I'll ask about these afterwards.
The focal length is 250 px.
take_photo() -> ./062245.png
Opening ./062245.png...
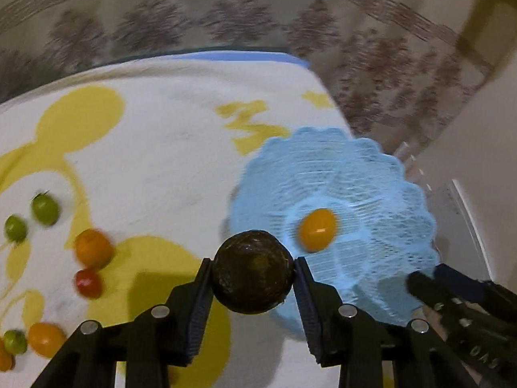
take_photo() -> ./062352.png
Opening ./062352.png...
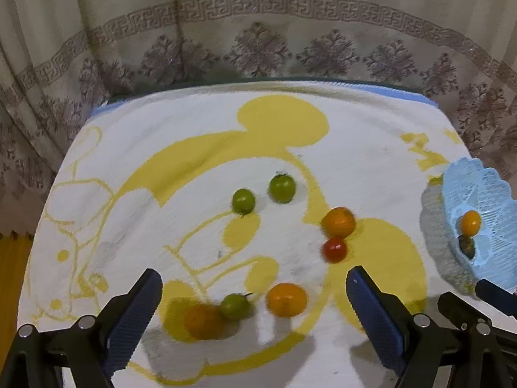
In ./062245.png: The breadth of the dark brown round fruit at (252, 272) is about 38 mm.
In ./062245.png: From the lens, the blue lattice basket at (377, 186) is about 264 mm away.
